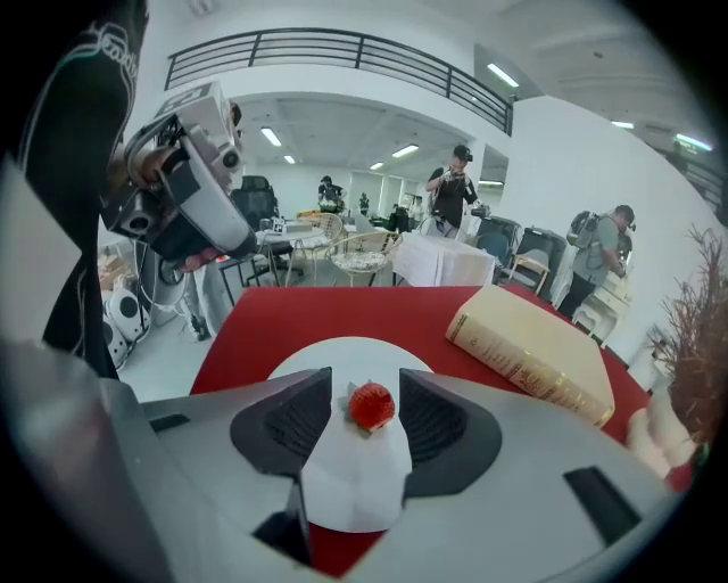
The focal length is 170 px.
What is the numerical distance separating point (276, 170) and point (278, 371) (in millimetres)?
6094

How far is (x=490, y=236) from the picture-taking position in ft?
6.821

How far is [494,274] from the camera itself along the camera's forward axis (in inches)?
71.19

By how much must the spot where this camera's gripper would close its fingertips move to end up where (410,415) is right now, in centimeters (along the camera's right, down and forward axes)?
(3.2, 1.6, -2.7)

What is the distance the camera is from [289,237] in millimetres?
1006

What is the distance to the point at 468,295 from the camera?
0.332 meters

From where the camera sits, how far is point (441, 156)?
355.7 centimetres

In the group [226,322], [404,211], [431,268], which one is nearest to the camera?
[226,322]

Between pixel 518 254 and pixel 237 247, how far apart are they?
2.978 m

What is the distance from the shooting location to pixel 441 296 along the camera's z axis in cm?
31.2

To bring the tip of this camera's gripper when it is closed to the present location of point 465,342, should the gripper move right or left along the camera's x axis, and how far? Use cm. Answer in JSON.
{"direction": "right", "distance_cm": 12.9}

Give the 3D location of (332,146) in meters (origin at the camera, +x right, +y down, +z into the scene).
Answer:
(-0.836, -3.798, 3.799)

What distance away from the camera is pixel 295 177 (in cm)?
451.8

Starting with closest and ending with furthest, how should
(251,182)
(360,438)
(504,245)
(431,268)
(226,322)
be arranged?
(360,438) → (226,322) → (431,268) → (251,182) → (504,245)

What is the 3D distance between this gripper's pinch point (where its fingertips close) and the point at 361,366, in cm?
5.5

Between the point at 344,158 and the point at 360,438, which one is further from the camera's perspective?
the point at 344,158

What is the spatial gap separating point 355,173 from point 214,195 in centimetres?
571.6

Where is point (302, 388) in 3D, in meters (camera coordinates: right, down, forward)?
(-0.028, 0.046, 0.070)

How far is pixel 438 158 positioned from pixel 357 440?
5504 mm

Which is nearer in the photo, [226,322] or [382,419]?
[382,419]

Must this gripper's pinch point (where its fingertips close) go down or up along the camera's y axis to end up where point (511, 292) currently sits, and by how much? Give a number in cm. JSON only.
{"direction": "up", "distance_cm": 4.2}

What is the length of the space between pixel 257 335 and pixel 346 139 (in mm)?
4875

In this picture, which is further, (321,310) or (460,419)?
(321,310)

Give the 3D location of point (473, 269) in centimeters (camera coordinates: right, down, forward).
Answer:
(87.3, -15.0, 122.9)

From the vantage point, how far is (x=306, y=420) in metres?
0.071

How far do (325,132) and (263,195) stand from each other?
2.835m

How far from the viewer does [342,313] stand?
9.28 inches
